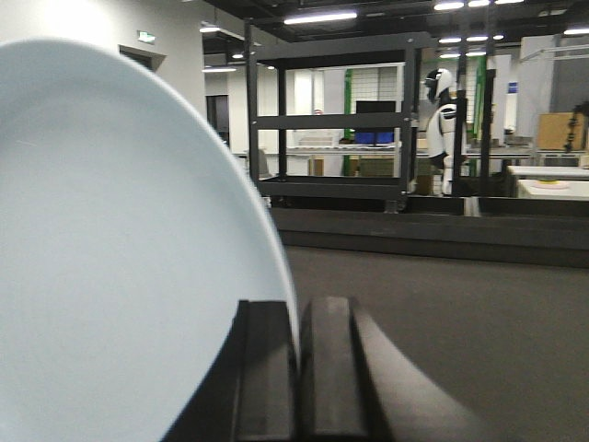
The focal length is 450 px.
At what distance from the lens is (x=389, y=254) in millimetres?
1091

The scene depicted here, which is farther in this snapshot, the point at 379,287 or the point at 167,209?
the point at 379,287

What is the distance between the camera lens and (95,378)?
6.25 inches

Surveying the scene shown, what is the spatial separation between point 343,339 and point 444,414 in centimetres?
2.9

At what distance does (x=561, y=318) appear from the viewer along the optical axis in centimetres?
73.0

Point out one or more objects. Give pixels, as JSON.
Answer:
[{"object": "black-framed rack", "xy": [331, 119]}]

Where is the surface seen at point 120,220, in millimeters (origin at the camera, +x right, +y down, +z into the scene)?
(-59, 5, 156)

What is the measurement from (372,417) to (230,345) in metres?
0.031

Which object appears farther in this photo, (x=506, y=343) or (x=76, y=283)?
(x=506, y=343)

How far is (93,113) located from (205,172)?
46 millimetres

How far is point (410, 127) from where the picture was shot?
1.575 metres

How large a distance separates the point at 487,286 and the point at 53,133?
0.856 meters

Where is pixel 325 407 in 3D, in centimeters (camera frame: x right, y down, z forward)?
(0.5, 3.4, 7.8)

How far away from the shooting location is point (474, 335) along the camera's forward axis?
0.682 m

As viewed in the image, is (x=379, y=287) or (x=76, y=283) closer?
(x=76, y=283)

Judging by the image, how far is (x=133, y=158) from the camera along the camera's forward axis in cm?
15.3

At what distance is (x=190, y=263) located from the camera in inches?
5.89

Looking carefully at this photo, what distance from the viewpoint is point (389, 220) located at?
43.50 inches
